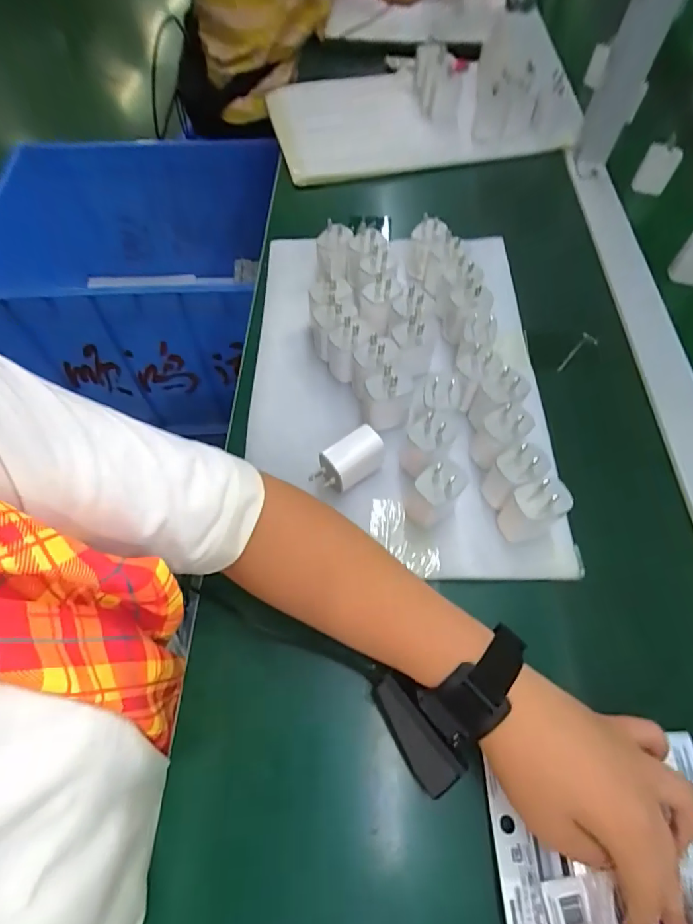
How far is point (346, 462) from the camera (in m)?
0.376
